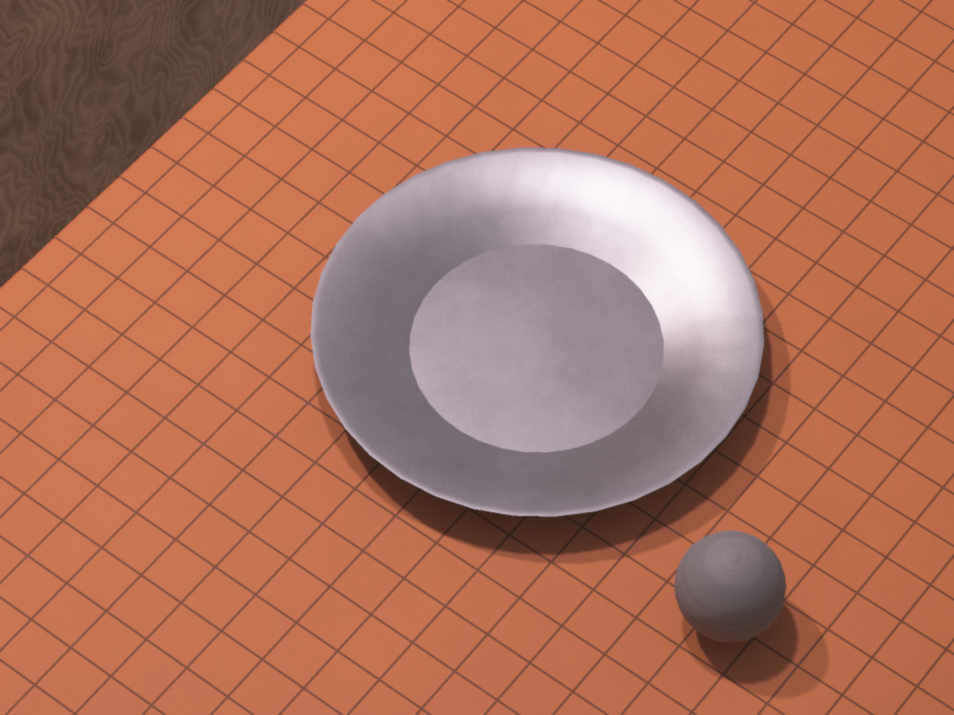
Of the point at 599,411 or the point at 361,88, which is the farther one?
the point at 361,88

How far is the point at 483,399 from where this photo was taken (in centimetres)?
127.7

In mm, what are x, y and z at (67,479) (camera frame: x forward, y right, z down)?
(1259, -164, 49)

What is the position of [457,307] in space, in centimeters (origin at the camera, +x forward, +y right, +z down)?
(130.3, -0.8, -2.1)

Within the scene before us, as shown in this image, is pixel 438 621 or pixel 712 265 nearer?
pixel 438 621

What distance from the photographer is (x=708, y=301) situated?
129.5 cm

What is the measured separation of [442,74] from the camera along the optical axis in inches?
54.36

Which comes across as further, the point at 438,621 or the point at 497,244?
the point at 497,244

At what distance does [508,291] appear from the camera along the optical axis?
130.8 centimetres

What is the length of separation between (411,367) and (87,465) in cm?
13.8

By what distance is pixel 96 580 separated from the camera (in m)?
1.232

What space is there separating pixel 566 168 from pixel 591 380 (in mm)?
101

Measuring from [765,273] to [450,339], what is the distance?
137 mm

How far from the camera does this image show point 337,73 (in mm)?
1381

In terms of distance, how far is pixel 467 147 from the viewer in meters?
1.357

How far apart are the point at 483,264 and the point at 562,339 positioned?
0.050 meters

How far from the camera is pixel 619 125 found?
1364 millimetres
